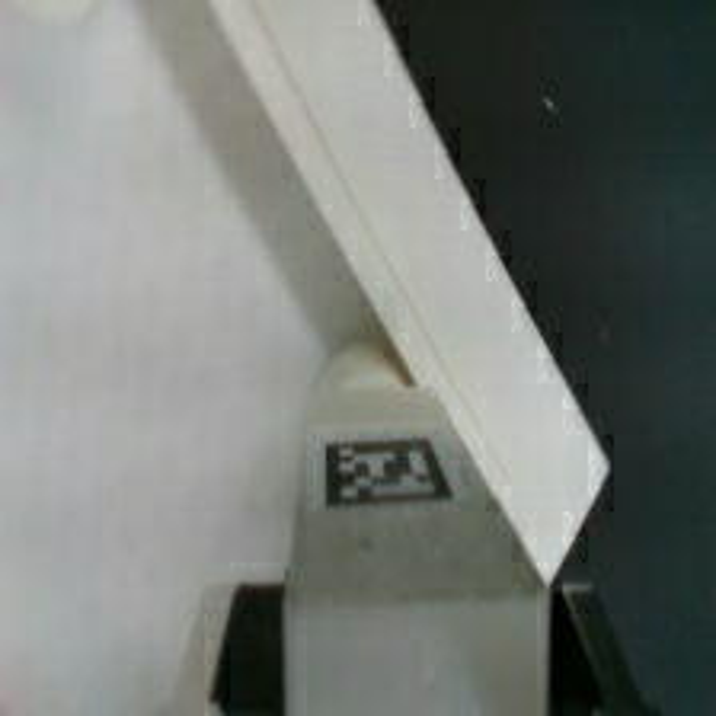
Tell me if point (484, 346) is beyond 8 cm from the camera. yes
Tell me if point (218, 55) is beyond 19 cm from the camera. no
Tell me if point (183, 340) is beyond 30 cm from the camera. no
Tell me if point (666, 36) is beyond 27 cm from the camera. no
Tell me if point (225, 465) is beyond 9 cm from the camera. yes
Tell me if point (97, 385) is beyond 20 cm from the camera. no
